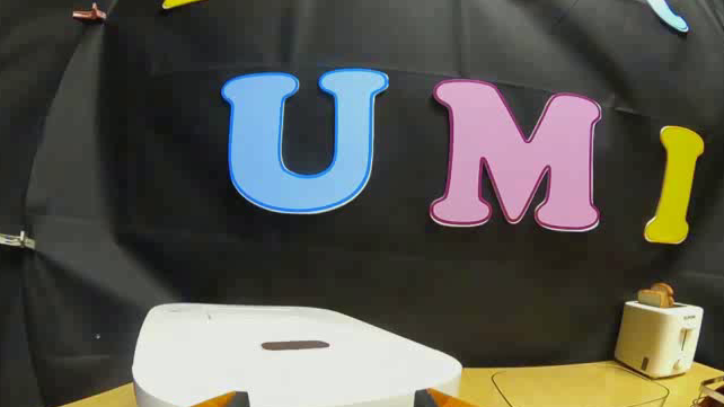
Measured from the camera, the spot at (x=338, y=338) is 30.2cm away.
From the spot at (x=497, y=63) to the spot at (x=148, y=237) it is 83.3cm.
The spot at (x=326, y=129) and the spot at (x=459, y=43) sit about 33.5cm from each other.
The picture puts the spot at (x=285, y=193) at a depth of 64.7cm.
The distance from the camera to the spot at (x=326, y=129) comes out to 64.9cm.
